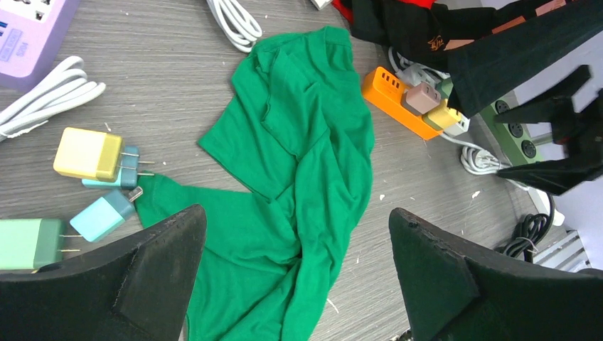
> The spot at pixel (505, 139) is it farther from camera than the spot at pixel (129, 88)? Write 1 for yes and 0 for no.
1
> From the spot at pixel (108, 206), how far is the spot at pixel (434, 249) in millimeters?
273
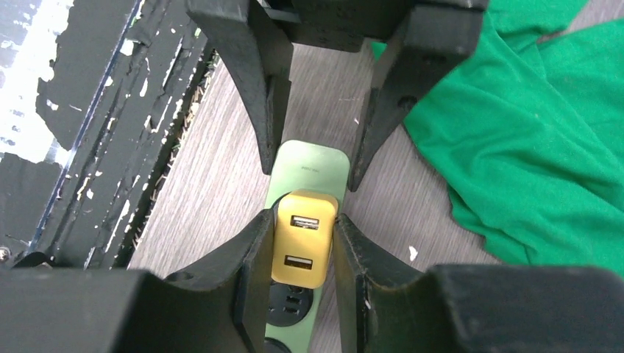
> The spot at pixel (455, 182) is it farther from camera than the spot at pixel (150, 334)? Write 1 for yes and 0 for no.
1
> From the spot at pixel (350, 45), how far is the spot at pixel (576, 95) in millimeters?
198
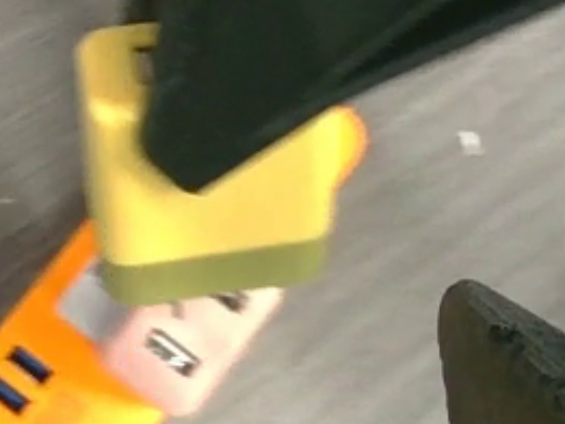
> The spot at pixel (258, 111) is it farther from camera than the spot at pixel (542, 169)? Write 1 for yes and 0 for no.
0
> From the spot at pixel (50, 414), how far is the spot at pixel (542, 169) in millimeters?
186
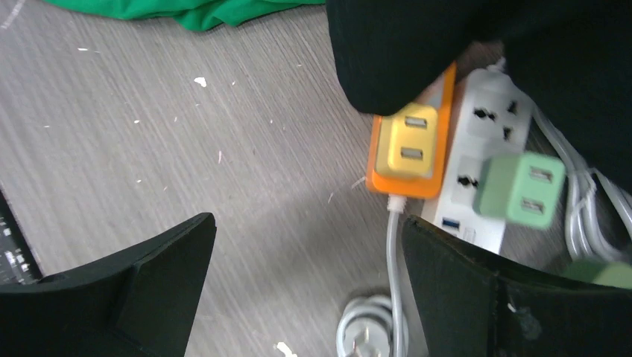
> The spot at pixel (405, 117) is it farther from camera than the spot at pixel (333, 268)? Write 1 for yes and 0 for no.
0
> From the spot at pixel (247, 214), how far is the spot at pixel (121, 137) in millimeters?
124
